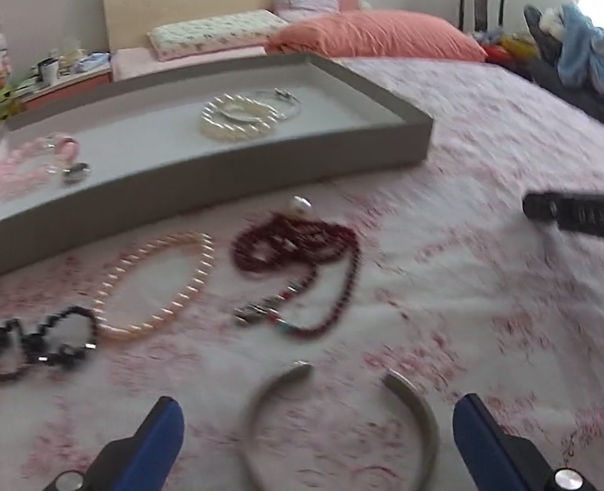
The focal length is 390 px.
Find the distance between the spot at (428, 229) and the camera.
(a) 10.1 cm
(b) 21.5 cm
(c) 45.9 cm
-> b
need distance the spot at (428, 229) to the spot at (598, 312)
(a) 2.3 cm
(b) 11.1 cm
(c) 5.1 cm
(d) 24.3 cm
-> b
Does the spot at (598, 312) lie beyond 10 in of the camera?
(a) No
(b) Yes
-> a
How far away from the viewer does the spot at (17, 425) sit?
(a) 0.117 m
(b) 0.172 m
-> a
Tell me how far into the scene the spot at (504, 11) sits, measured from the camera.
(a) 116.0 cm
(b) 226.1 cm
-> b
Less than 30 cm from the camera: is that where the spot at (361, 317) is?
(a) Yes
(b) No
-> a
